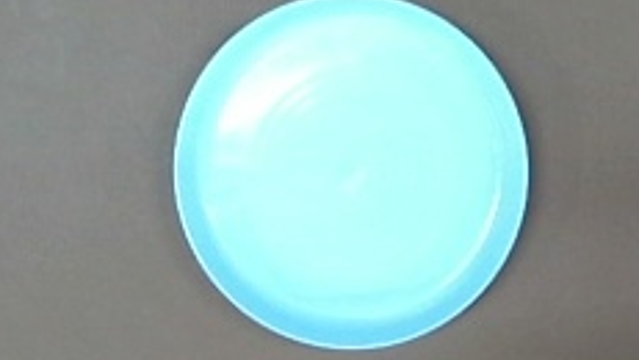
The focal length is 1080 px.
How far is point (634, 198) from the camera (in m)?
0.583
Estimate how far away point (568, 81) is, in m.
0.574
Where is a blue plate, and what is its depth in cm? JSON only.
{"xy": [352, 150], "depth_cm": 57.3}
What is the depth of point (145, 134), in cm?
57.9
